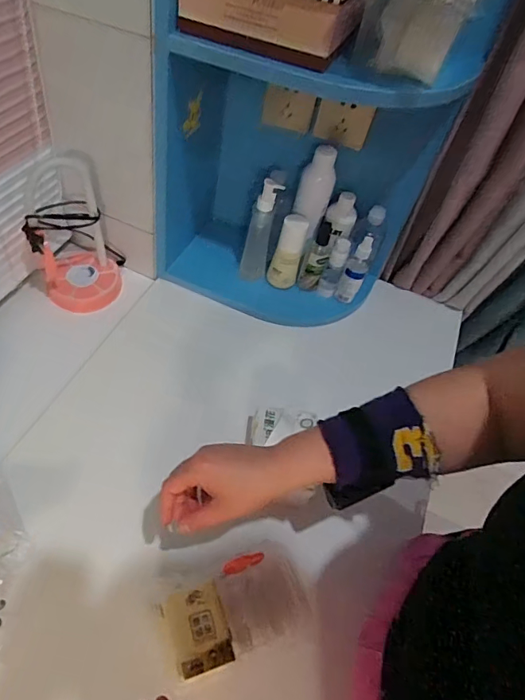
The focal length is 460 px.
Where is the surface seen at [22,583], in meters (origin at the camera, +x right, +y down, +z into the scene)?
(-0.278, 0.266, 0.514)

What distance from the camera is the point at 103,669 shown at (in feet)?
1.63

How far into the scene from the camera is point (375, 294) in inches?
37.17

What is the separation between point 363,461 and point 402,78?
427 millimetres

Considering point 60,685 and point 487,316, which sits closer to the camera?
point 60,685

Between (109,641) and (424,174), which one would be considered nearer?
(109,641)

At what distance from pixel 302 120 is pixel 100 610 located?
737 millimetres

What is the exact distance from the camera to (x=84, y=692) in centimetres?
48.4

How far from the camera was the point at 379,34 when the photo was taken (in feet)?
1.67

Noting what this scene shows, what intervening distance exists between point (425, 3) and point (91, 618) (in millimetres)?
718

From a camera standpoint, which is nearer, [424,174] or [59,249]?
[424,174]

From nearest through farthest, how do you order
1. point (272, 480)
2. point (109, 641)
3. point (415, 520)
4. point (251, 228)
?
1. point (272, 480)
2. point (109, 641)
3. point (415, 520)
4. point (251, 228)

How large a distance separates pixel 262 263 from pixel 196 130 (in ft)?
0.82

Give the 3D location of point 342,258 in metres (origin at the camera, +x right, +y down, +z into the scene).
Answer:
(0.132, -0.160, 0.804)

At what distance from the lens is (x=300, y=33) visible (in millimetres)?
497

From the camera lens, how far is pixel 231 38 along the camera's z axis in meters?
0.53

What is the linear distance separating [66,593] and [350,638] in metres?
0.33

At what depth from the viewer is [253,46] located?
521mm

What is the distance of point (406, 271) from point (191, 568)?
2.086 ft

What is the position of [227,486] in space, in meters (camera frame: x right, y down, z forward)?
(-0.038, 0.133, 0.458)

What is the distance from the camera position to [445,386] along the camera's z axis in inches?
17.91

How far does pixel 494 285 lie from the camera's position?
834 mm

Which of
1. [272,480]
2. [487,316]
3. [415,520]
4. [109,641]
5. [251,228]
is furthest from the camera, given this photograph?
[487,316]
